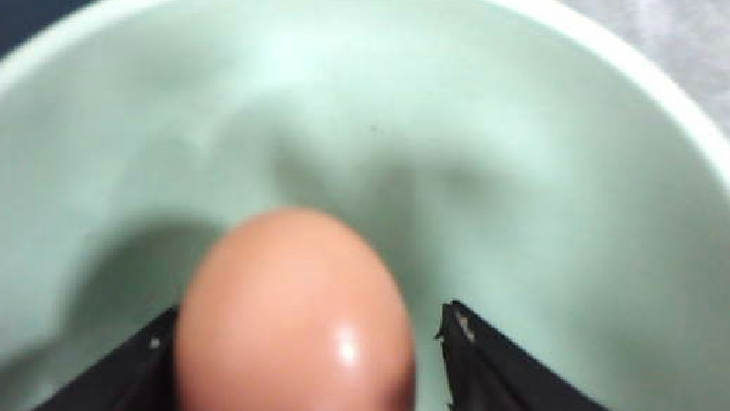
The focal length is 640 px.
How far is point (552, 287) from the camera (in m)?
0.131
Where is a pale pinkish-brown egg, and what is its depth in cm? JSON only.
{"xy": [296, 368], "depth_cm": 9.3}
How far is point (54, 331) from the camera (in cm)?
12.1
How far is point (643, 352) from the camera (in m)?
0.115
